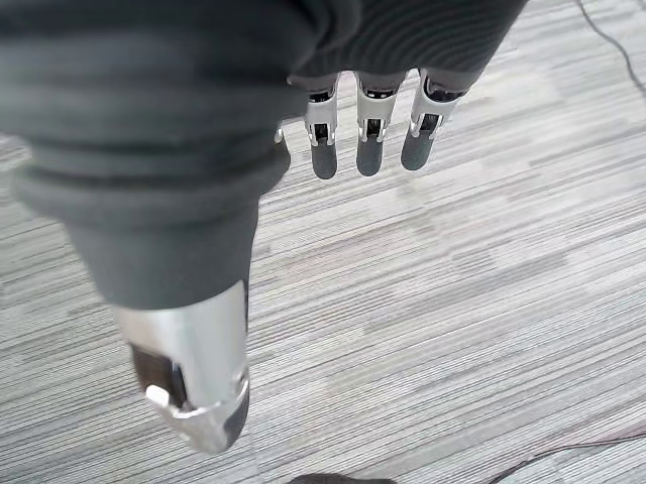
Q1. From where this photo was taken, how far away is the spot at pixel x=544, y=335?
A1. 0.465 m

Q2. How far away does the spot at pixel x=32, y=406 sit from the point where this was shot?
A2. 0.422 m

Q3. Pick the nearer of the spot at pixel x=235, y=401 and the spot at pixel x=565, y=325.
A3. The spot at pixel x=235, y=401

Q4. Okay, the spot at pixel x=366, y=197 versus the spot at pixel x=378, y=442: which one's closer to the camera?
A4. The spot at pixel x=378, y=442

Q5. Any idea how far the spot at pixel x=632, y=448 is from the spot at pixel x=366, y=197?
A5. 0.508 m

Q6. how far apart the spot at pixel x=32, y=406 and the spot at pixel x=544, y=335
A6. 0.718 m

